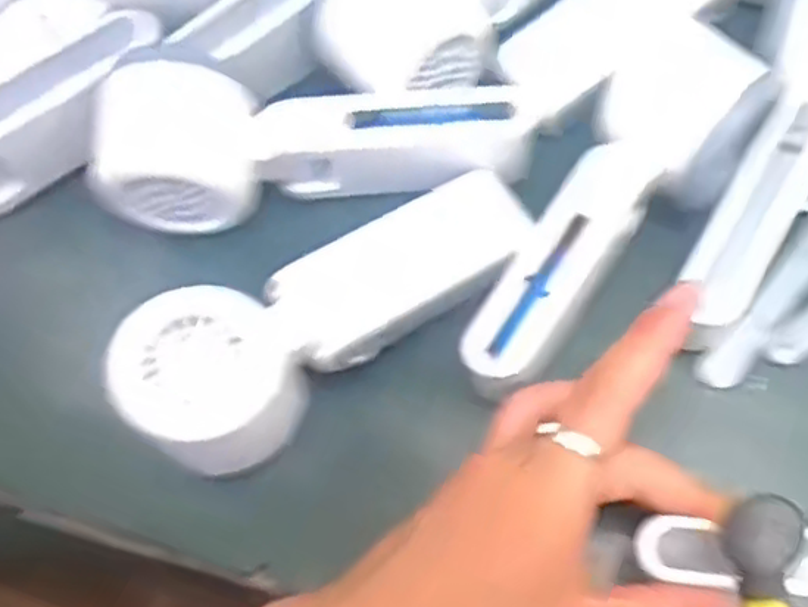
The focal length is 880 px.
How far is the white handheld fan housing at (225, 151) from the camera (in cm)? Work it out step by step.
Edge pixels: (91, 137), (523, 173)
Actual size ≈ 17.5 cm
Apparent size = sqrt((523 - 91)^2 + (173 - 137)^2) = 433 px
Distance = focal length * actual size / apparent size = 880 * 17.5 / 433 = 35.6 cm
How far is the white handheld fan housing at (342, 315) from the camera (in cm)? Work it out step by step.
Edge pixels: (152, 444), (484, 170)
Actual size ≈ 16.3 cm
Apparent size = sqrt((484 - 152)^2 + (444 - 170)^2) = 430 px
Distance = focal length * actual size / apparent size = 880 * 16.3 / 430 = 33.4 cm
